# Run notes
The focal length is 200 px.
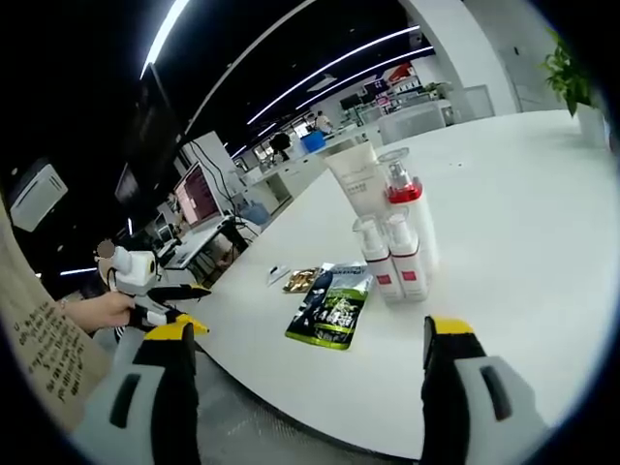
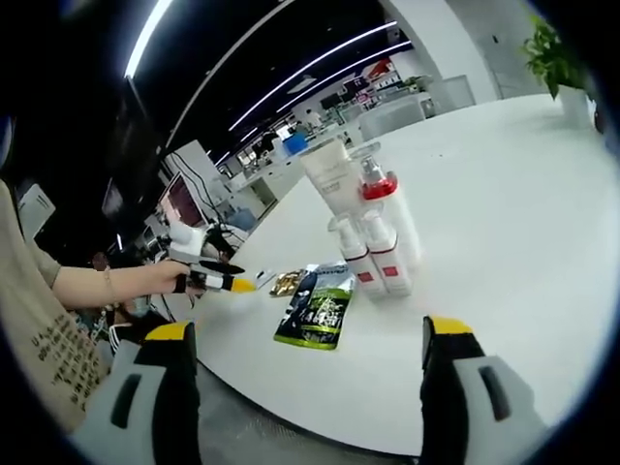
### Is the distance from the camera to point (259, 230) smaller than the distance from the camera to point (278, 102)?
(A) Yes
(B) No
(A) Yes

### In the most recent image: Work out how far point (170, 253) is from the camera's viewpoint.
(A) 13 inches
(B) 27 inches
(A) 13 inches

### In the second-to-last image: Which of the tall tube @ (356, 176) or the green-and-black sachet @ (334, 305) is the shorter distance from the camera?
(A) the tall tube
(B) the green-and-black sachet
(A) the tall tube

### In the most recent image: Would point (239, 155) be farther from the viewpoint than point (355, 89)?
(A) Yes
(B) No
(A) Yes

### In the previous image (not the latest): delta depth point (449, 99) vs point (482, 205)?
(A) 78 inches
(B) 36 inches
(B) 36 inches

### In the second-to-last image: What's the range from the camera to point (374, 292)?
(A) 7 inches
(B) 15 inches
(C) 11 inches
(C) 11 inches

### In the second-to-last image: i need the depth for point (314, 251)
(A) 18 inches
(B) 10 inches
(A) 18 inches

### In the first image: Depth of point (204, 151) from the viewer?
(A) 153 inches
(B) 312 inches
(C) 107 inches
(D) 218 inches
(A) 153 inches

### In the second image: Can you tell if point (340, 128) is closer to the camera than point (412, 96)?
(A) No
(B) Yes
(A) No

